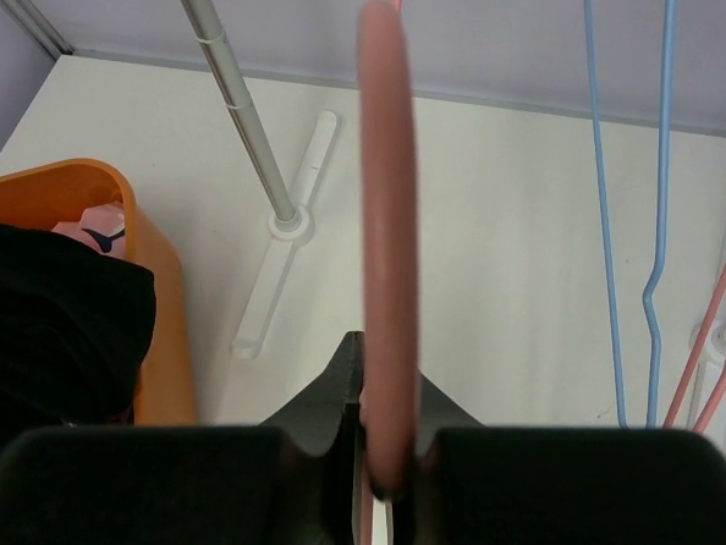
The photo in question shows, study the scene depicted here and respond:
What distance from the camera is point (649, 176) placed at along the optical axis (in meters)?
0.629

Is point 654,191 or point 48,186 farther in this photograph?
point 654,191

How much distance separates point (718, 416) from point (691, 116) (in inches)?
16.19

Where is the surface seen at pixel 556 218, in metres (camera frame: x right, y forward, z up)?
(0.254, 0.619, 0.071)

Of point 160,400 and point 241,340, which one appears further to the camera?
point 241,340

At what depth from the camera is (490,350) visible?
56.2 centimetres

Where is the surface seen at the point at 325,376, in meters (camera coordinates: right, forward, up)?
(-0.008, 0.103, -0.023)

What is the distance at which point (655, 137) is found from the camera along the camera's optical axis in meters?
0.652

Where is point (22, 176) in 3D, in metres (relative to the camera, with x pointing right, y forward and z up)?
(-0.370, 0.527, 0.104)

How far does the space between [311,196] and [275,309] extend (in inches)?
6.48

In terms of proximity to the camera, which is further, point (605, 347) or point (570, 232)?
point (570, 232)

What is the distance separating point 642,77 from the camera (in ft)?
2.013

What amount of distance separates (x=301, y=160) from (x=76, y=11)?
0.453m

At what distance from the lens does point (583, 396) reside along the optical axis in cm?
53.0

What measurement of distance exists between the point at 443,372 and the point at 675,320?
28.3cm

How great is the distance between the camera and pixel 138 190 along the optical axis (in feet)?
2.342

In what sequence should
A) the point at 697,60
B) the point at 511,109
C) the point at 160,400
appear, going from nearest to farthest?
the point at 160,400 → the point at 697,60 → the point at 511,109

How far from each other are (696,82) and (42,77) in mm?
1036

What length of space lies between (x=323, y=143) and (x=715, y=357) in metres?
0.552

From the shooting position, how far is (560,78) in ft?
2.138

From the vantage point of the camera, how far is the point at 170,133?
75.1 cm

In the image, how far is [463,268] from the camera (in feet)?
1.989

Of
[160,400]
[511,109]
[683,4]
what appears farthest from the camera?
[511,109]
